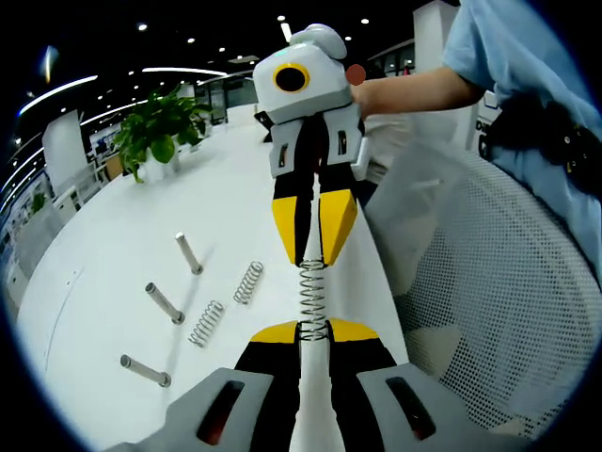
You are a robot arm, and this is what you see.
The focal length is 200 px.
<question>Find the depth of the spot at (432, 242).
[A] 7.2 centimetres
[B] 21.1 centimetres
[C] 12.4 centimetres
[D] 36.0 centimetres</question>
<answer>B</answer>
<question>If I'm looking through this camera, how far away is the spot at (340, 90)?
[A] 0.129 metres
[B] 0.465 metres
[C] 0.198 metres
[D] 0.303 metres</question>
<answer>A</answer>
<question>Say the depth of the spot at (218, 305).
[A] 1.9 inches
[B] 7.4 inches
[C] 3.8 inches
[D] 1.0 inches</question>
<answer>B</answer>
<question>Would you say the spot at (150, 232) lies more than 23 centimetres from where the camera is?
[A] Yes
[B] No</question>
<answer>A</answer>
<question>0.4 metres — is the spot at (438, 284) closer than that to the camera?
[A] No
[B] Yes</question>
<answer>B</answer>
